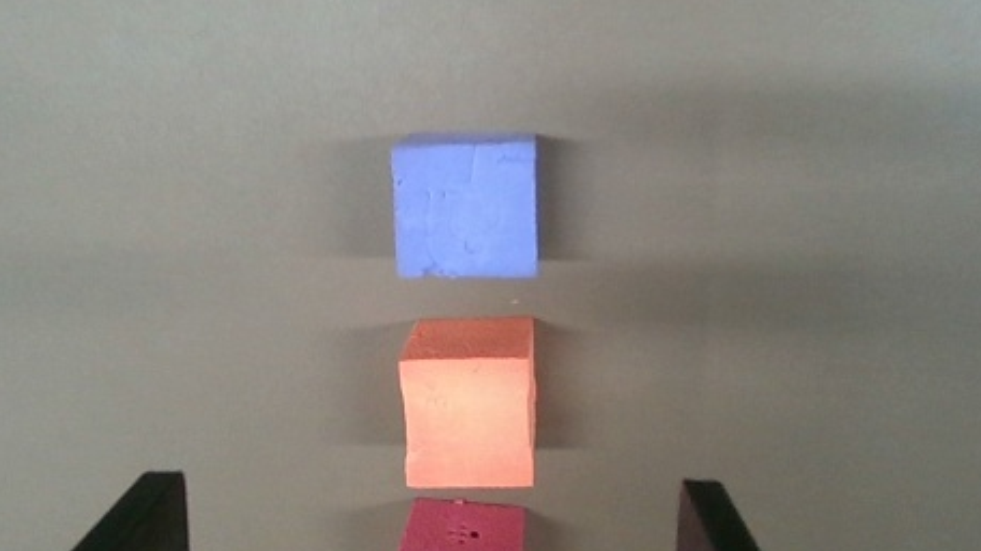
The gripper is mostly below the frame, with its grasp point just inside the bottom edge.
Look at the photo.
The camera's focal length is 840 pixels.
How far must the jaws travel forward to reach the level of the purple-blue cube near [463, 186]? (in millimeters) 202 mm.
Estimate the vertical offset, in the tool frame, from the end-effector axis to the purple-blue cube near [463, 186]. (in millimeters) Up by 56 mm.
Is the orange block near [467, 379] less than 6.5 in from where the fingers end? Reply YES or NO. NO.
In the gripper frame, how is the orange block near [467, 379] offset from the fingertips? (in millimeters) Right by 1 mm, down by 33 mm, forward by 212 mm.
